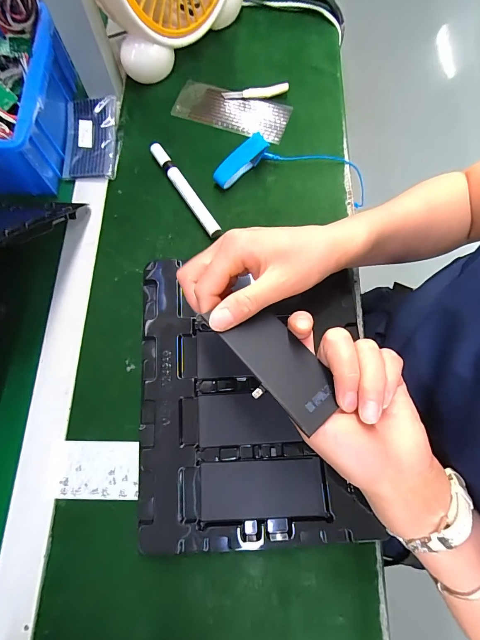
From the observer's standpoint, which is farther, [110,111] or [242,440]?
[110,111]

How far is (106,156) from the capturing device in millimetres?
392

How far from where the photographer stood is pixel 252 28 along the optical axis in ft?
1.589

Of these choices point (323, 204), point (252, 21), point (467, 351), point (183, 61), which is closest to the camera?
point (467, 351)

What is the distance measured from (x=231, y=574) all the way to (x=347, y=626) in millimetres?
104

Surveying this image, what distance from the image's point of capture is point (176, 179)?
1.245ft

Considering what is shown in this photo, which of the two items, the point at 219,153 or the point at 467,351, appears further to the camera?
the point at 219,153

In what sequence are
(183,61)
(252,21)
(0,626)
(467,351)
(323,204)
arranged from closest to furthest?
(467,351)
(0,626)
(323,204)
(183,61)
(252,21)

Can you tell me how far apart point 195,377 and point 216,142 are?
30.0cm

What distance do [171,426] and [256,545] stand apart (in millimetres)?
124

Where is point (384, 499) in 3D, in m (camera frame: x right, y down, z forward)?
(0.093, 0.116, 0.207)

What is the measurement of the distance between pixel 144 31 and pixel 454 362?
0.478 meters

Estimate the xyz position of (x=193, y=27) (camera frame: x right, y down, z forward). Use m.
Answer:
(-0.061, -0.383, 0.420)

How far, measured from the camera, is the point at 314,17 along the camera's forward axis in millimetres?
474

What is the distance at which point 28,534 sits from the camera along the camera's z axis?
0.294 metres

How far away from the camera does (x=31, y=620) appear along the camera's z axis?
271mm

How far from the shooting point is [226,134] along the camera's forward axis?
41.6 cm

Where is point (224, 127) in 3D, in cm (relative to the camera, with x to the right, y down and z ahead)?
(-2.0, -25.1, 41.9)

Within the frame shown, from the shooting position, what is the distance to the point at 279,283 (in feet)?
0.742

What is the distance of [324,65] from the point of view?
447mm

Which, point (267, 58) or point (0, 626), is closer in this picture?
point (0, 626)

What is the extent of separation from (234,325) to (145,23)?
390 millimetres

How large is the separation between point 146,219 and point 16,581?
1.235 feet
